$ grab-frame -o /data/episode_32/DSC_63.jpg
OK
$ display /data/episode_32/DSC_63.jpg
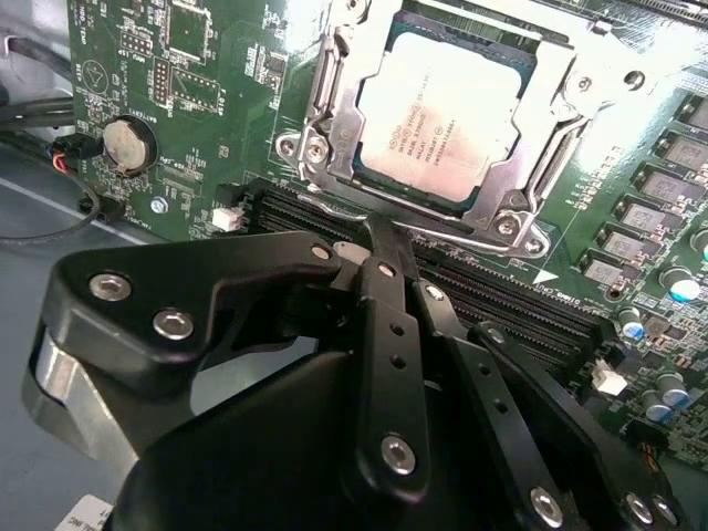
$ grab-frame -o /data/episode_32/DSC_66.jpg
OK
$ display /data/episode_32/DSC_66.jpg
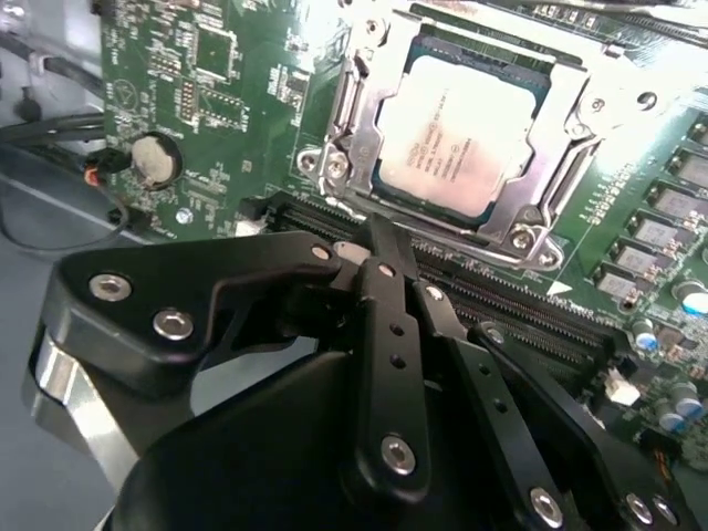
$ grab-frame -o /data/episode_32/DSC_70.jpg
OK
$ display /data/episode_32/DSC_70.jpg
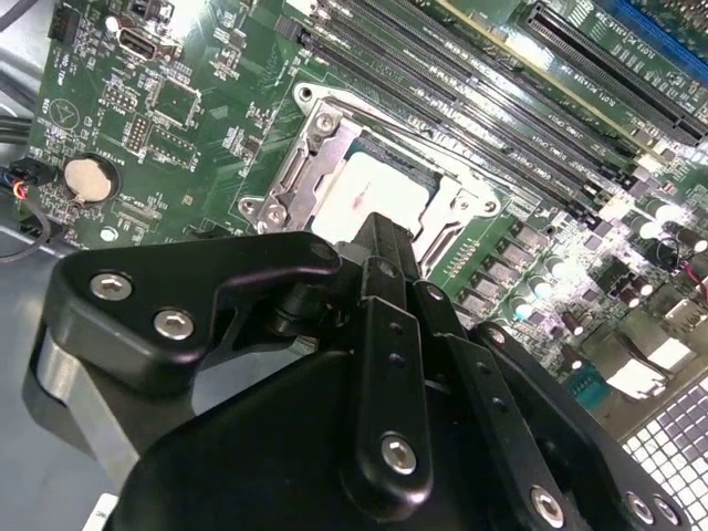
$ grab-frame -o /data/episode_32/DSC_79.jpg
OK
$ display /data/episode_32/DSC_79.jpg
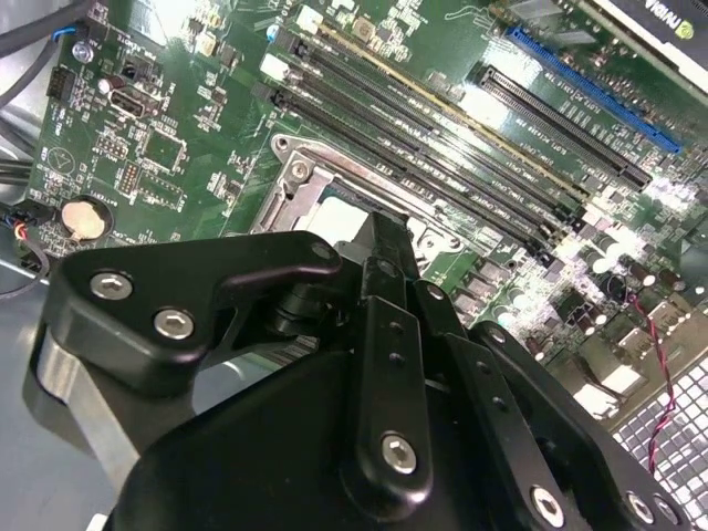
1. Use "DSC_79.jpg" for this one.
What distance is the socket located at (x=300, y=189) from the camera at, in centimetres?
19.9 cm
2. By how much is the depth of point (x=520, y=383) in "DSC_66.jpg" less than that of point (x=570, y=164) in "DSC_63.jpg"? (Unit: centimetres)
3.0 cm
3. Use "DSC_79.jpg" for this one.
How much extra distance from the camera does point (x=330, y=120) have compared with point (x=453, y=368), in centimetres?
9.4 cm
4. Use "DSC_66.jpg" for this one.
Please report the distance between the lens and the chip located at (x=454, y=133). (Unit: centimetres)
13.9 cm
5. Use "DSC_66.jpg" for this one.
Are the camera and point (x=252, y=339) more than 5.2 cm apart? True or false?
true
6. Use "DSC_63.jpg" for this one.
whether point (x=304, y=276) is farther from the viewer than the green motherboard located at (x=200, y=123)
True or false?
false
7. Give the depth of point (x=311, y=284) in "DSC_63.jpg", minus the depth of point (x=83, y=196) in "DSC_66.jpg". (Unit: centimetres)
-11.5 cm
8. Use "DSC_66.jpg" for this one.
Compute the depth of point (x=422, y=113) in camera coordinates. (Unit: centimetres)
14.0 cm
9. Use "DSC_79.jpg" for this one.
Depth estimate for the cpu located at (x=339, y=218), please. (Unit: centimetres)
20.5 cm
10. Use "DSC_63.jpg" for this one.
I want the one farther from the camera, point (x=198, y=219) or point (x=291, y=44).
point (x=198, y=219)
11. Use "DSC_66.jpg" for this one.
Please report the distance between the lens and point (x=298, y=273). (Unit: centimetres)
10.2 cm
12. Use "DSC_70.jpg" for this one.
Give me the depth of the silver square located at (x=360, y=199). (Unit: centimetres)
19.2 cm
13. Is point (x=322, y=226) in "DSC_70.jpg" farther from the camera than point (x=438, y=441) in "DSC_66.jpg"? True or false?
true
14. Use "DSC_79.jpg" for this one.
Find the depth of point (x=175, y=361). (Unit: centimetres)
6.7 cm
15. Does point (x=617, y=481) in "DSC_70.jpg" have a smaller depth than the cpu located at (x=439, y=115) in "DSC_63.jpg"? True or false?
true
